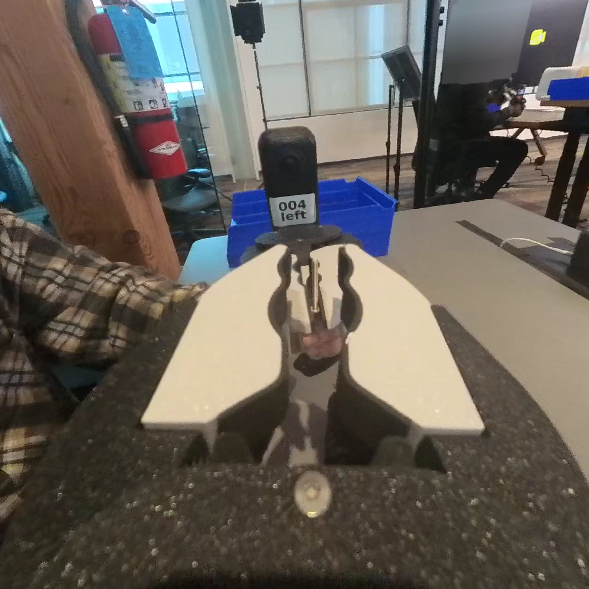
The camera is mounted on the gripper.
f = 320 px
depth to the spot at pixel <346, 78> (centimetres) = 447
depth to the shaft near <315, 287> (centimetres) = 17
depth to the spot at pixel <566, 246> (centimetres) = 52
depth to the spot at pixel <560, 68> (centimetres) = 214
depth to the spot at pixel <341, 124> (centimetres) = 477
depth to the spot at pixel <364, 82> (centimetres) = 452
